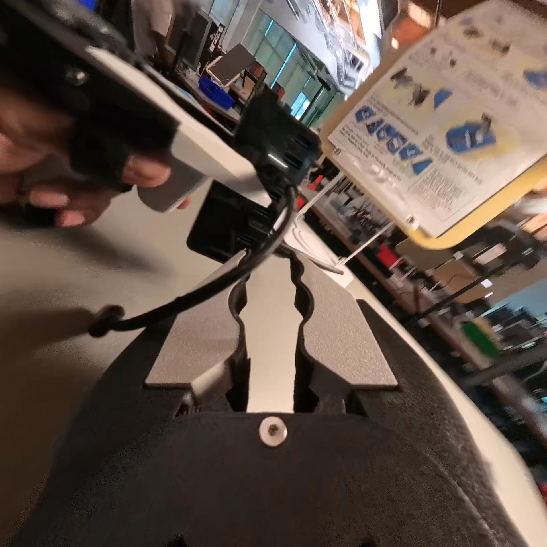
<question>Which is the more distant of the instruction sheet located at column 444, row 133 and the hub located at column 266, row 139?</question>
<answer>the instruction sheet</answer>
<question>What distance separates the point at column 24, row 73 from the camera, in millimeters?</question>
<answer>90 millimeters</answer>
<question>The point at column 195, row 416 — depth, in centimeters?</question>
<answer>5.3 centimeters</answer>
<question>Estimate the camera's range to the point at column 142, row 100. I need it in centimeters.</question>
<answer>9.6 centimeters</answer>
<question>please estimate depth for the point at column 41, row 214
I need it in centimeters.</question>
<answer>15.3 centimeters</answer>
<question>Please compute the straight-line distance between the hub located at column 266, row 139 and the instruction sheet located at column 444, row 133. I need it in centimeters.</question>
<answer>41.3 centimeters</answer>
